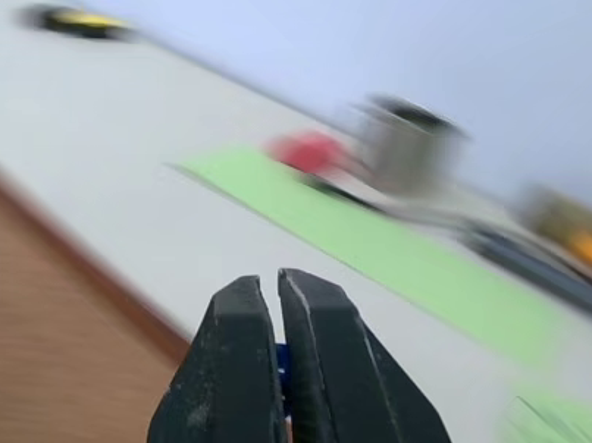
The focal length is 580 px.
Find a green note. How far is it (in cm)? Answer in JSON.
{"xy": [253, 179], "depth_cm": 48.3}
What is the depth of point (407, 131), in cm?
50.3
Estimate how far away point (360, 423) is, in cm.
6.3
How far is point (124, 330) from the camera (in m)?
0.273
